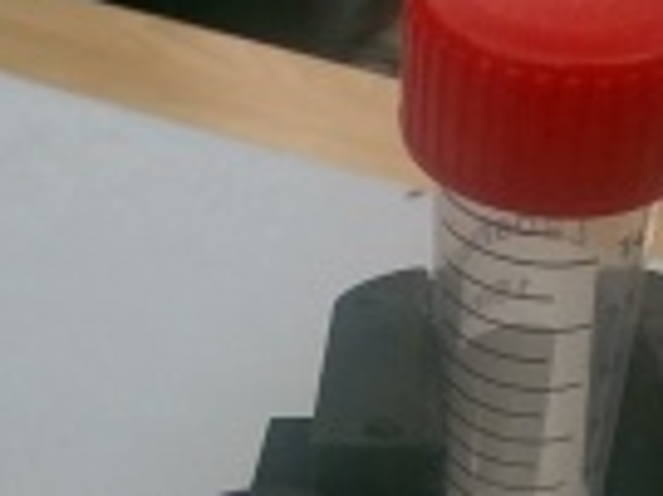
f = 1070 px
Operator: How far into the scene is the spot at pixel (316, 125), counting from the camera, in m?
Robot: about 0.472 metres
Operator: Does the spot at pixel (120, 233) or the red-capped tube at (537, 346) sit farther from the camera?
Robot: the spot at pixel (120, 233)
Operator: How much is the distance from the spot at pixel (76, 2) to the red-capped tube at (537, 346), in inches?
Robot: about 20.6 inches
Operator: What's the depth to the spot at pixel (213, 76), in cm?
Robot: about 50.6 centimetres
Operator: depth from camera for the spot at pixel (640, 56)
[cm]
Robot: about 6.0 centimetres
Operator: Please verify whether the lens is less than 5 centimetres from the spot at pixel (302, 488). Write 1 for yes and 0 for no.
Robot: 0
